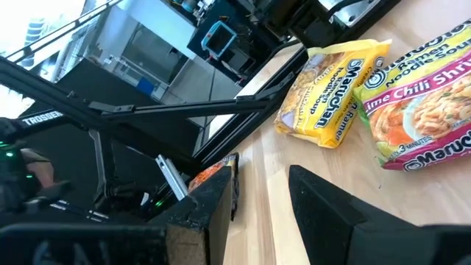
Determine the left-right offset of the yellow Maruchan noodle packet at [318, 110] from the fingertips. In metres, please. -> right by 0.085 m
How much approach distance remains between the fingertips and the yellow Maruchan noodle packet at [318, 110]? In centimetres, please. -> about 17.5 cm
